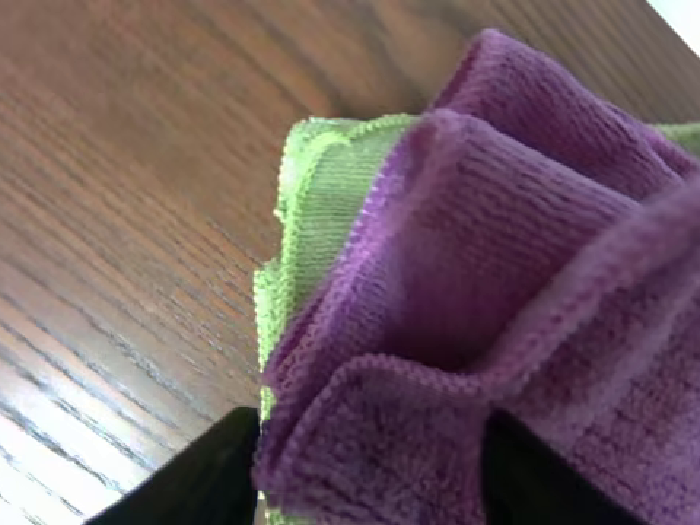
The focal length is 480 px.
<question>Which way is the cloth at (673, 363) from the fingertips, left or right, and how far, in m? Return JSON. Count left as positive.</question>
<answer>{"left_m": -0.07}</answer>
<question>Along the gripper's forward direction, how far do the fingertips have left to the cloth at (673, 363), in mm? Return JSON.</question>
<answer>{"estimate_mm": 17}</answer>
